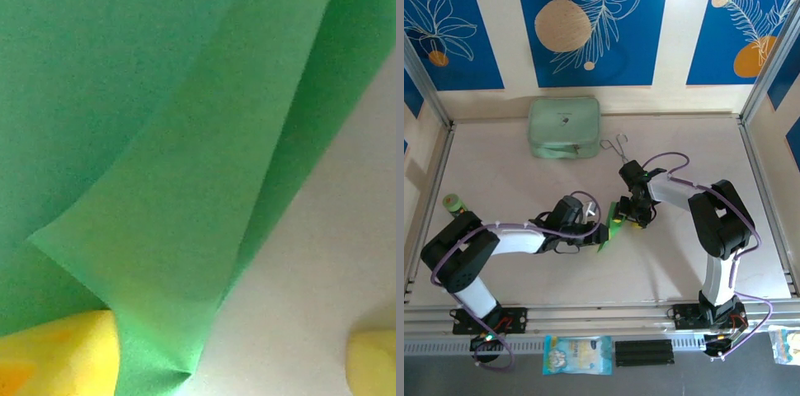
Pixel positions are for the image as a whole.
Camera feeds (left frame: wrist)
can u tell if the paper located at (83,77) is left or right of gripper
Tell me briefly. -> I'm going with left.
